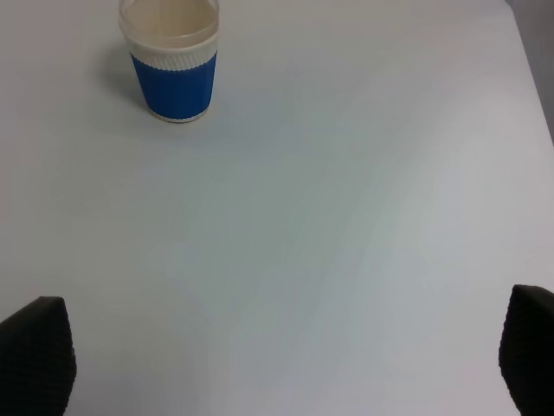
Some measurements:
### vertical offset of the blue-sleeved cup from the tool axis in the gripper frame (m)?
up by 0.033

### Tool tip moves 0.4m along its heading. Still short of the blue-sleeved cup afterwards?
no

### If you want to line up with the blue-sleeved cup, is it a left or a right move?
left

